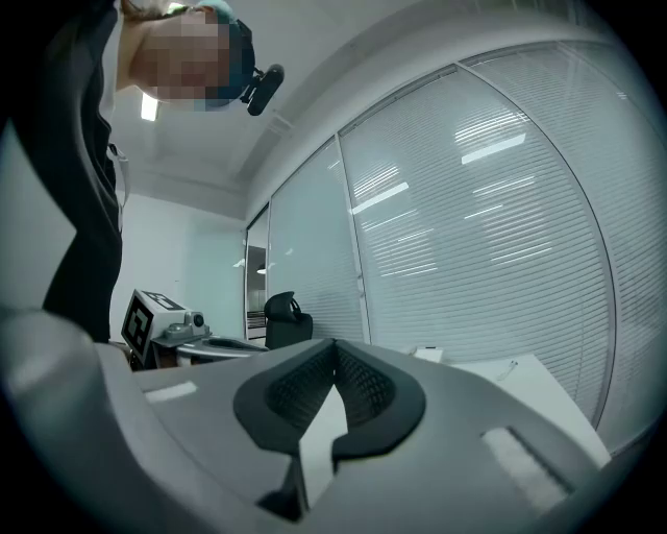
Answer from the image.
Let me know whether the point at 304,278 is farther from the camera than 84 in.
no
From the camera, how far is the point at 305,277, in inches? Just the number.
43.6
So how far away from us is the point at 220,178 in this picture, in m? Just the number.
2.107
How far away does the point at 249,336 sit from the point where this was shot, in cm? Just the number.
200.8
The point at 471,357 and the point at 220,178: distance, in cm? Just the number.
346.4
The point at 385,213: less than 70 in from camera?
yes
